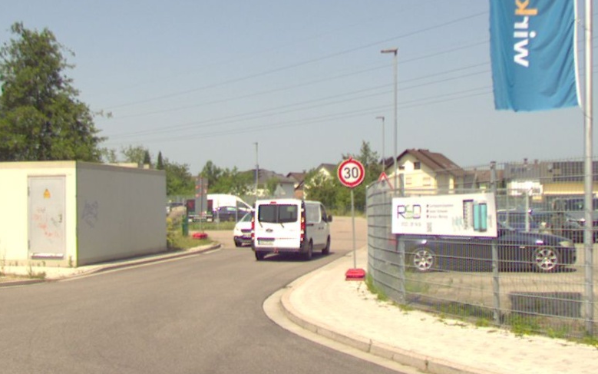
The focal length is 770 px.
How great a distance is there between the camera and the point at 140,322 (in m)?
11.7

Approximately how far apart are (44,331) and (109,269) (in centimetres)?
1239

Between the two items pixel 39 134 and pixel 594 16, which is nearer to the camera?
pixel 594 16

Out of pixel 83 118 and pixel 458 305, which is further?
pixel 83 118

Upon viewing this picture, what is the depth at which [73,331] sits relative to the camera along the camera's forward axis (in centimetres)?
1075

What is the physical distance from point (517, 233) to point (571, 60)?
6.98ft

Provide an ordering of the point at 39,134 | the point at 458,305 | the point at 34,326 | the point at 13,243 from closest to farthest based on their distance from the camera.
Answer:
1. the point at 34,326
2. the point at 458,305
3. the point at 13,243
4. the point at 39,134

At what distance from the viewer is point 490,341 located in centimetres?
937

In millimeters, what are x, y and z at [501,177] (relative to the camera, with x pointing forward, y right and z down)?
(10097, 2570, -120)

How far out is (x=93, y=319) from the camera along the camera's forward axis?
474 inches

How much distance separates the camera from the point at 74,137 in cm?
3577

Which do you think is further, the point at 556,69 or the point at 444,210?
the point at 444,210

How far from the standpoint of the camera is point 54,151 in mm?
32862

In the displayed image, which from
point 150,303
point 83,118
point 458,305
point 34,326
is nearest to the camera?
point 34,326

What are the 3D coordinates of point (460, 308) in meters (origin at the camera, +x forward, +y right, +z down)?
(11.89, 2.43, 1.80)

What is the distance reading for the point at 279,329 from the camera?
1116 cm

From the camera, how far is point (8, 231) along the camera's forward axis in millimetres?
20990

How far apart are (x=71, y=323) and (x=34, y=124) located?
23.2 m

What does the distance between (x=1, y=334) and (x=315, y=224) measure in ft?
53.3

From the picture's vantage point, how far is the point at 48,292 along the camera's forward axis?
17456 millimetres

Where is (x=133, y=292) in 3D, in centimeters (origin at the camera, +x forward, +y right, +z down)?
(1676, -369, 228)

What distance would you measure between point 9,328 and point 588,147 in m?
8.03

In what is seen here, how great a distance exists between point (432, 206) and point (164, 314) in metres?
4.87
